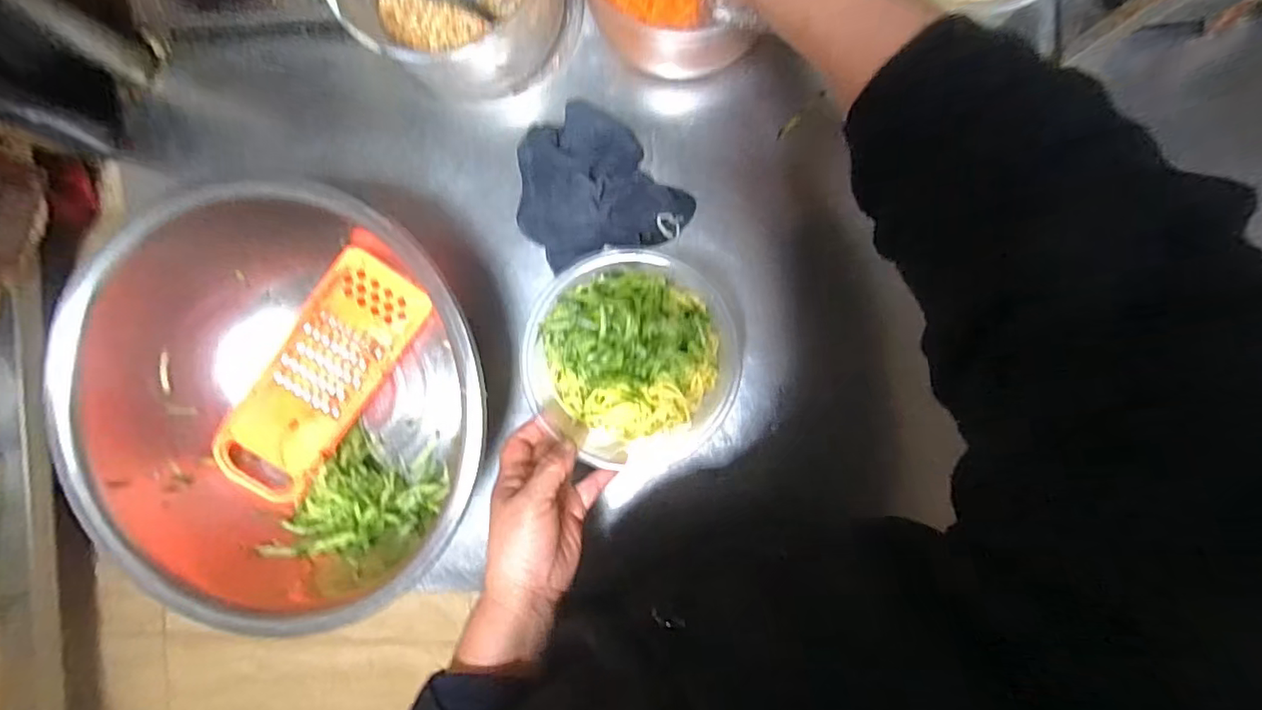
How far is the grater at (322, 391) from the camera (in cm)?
49.8
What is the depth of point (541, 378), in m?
0.421
